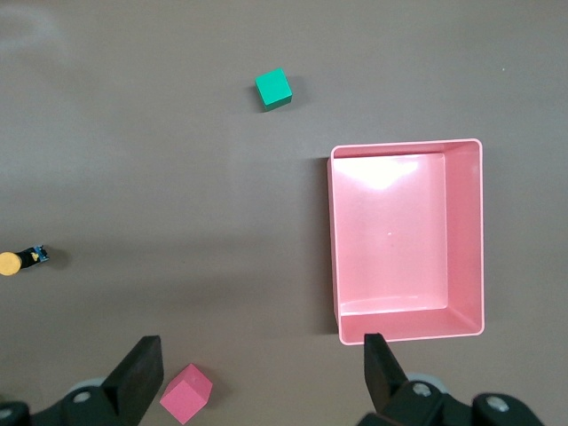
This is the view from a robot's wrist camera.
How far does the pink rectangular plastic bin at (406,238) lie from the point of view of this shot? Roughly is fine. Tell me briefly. It's roughly 25 inches from the lens.
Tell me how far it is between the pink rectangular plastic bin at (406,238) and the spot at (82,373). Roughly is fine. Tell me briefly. That's roughly 26 inches.
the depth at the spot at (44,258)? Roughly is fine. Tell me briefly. Around 23 inches.
